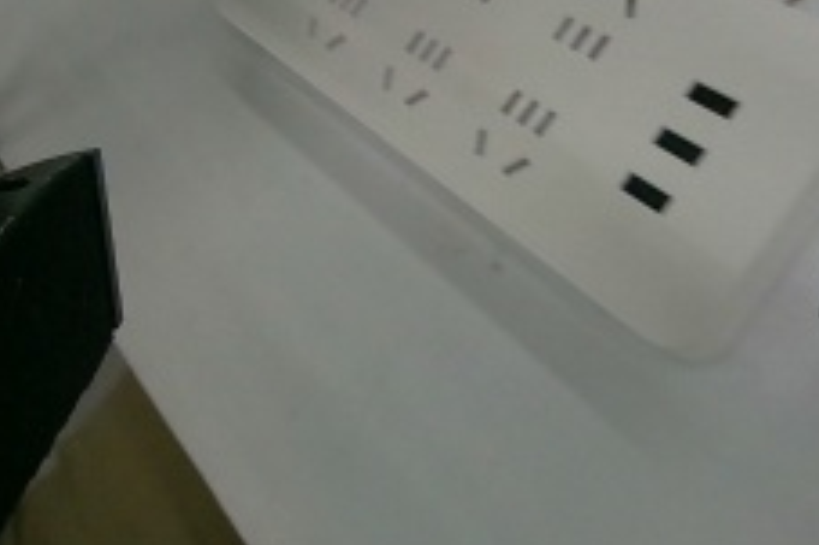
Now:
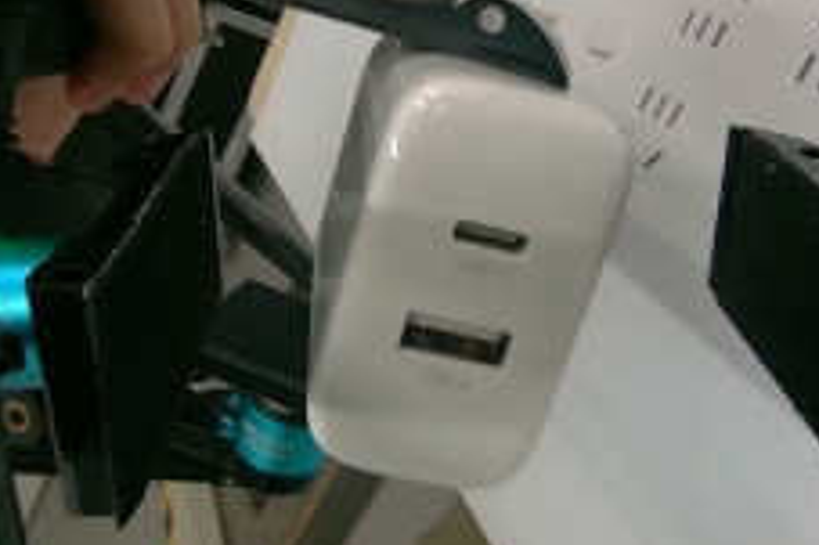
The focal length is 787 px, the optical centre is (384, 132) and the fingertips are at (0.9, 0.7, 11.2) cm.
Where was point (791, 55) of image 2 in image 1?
out of view
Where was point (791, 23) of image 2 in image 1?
out of view
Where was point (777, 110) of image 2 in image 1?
[436, 7]
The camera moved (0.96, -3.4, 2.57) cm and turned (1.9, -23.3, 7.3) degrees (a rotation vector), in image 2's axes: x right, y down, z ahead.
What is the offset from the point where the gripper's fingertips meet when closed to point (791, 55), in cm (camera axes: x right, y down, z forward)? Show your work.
Same point in image 1: out of view, so can't triangulate
Depth ≈ 19.8 cm
Right of the camera = (x - centre x) · depth / focal length = (791 - 384) · 19.8 / 787 = 10.2 cm
Down from the camera = (y - centre y) · depth / focal length = (55 - 132) · 19.8 / 787 = -1.9 cm
Offset = (right, down, depth) - fingertips = (10.2, -1.9, 19.8) - (0.9, 0.7, 11.2) = (9.3, -2.6, 8.6) cm
Is that point where the fingertips would close? no
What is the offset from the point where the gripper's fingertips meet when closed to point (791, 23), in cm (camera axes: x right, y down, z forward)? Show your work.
Same point in image 1: out of view, so can't triangulate
Depth ≈ 20.1 cm
Right of the camera = (x - centre x) · depth / focal length = (791 - 384) · 20.1 / 787 = 10.4 cm
Down from the camera = (y - centre y) · depth / focal length = (23 - 132) · 20.1 / 787 = -2.8 cm
Offset = (right, down, depth) - fingertips = (10.4, -2.8, 20.1) - (0.9, 0.7, 11.2) = (9.5, -3.5, 8.9) cm
Is that point where the fingertips would close? no
